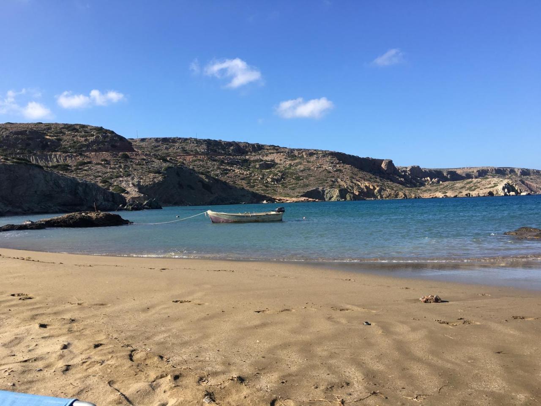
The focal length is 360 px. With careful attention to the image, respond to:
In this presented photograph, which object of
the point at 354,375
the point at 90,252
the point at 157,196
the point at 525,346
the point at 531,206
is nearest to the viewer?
the point at 354,375

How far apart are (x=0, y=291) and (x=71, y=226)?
2548 cm

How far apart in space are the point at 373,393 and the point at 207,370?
1.43 meters

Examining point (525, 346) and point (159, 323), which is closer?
point (525, 346)

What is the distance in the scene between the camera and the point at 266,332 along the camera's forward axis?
14.2 feet

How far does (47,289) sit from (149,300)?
227 cm

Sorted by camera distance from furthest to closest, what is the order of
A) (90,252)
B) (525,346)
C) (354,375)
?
(90,252) > (525,346) > (354,375)

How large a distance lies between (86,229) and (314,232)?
17.6m

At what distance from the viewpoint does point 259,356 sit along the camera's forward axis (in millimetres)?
3594

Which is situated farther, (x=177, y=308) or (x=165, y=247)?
(x=165, y=247)

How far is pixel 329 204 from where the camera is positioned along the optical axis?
76.6 m

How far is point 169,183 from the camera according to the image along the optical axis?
7756 cm

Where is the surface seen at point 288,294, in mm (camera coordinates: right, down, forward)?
(323, 1652, 6480)

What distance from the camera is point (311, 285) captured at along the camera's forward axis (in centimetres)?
735

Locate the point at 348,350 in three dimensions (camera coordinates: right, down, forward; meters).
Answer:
(0.82, 1.54, 3.75)

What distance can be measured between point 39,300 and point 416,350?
5620mm

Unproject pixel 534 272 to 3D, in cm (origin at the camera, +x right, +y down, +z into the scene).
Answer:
(624, 164, 853)

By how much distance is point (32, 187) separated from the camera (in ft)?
165

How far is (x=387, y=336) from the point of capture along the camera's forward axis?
13.8ft

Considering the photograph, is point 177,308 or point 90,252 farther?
point 90,252

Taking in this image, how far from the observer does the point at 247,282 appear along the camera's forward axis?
24.8ft

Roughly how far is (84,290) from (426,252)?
33.8ft

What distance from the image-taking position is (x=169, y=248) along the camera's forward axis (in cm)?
1506
